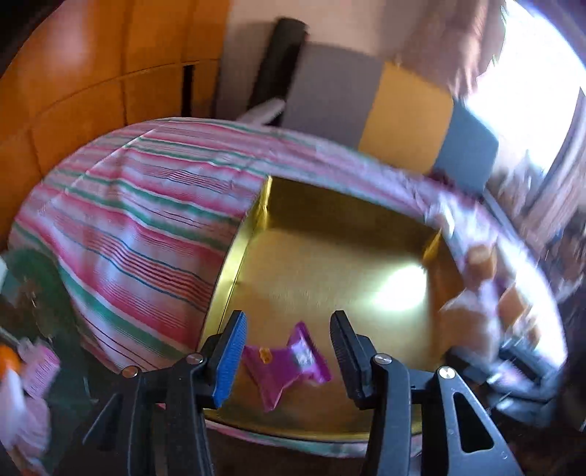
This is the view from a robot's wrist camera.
The point at (140,247) and the point at (306,296): distance?
A: 129 mm B: 82 mm C: 202 mm
C
Estimate the distance from the camera to the point at (296,153).
A: 1382 mm B: 443 mm C: 782 mm D: 250 mm
B
Which has the lower depth value, the point at (140,247) or the point at (333,434)?
A: the point at (333,434) B: the point at (140,247)
A
